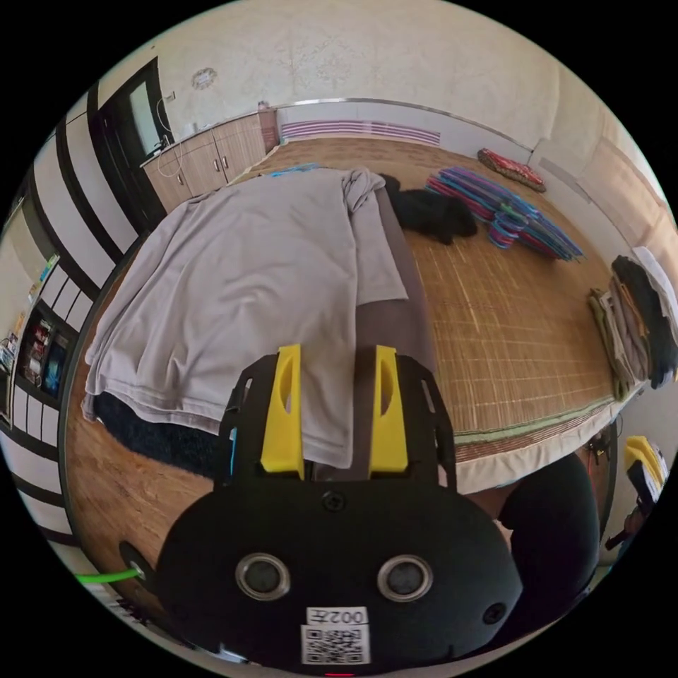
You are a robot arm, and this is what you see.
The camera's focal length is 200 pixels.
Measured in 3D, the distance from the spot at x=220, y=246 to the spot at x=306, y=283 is 0.194 meters.
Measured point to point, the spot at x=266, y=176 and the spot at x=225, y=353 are 0.576 meters apart.
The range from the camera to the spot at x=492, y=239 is 0.345 meters.
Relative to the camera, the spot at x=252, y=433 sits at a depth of 0.069 meters.
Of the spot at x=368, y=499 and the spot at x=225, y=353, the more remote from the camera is the spot at x=225, y=353.
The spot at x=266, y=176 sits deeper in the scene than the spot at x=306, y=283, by 0.213 meters.
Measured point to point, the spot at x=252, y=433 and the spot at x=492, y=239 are 0.548 meters apart.
